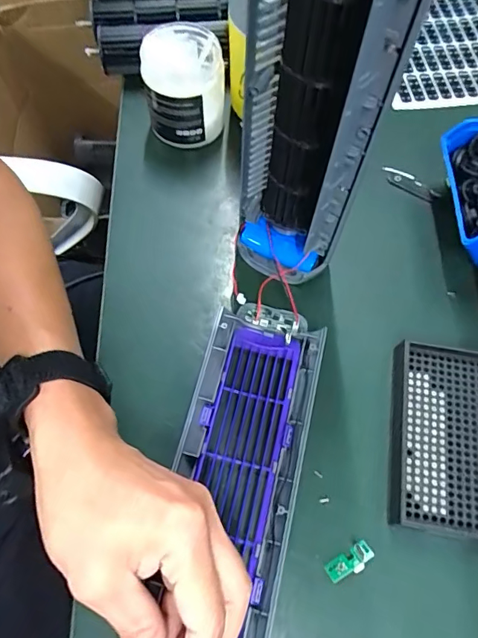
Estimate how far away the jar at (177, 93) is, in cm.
44.8
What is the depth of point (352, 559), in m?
0.312
